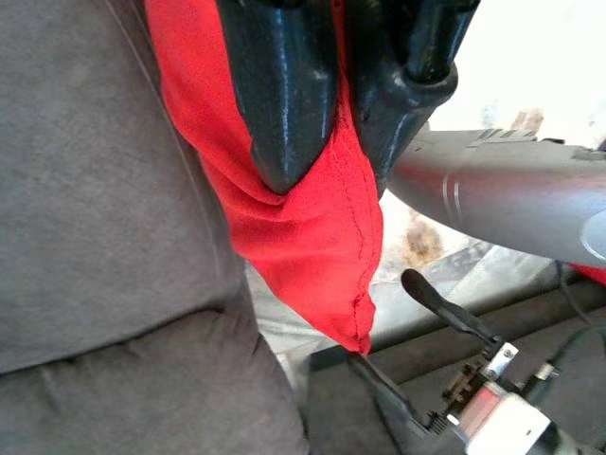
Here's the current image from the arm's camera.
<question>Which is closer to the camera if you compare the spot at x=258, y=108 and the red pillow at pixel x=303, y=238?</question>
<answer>The spot at x=258, y=108.</answer>
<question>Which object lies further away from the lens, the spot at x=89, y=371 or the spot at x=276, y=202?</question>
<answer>The spot at x=89, y=371.</answer>
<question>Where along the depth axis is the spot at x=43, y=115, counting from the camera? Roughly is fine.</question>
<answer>31 cm.</answer>
